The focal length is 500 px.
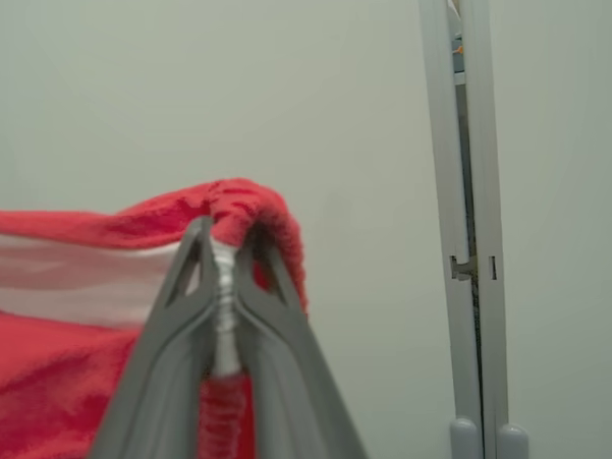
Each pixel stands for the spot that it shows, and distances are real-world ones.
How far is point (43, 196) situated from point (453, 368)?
0.83 m

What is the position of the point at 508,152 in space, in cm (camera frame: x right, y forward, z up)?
(26.5, 72.1, 10.4)

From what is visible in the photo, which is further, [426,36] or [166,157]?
[166,157]

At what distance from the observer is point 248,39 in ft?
2.58

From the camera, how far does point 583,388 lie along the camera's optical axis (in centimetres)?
76.3

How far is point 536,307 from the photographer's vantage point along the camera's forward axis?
75.6 centimetres

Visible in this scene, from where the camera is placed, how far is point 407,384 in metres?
0.85

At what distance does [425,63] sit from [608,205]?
28.9 cm

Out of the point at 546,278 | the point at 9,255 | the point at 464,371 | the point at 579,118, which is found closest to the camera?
the point at 9,255

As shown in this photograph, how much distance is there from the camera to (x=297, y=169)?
814 millimetres

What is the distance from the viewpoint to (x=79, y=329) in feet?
0.43

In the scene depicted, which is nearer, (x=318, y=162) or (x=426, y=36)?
(x=426, y=36)

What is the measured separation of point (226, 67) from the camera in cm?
80.8

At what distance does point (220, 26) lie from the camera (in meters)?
0.79

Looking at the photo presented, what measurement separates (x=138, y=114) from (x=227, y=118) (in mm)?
182

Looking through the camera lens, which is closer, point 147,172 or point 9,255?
point 9,255

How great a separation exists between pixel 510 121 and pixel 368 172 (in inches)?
7.76

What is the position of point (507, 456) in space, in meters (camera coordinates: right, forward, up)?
(0.285, 0.810, -0.326)

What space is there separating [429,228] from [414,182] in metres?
0.07

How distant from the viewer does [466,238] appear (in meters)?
0.77

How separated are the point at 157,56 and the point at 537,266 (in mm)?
670

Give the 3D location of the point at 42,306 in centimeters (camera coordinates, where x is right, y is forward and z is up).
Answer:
(-7.5, 13.5, -2.3)

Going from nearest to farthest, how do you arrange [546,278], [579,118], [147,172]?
[579,118] < [546,278] < [147,172]
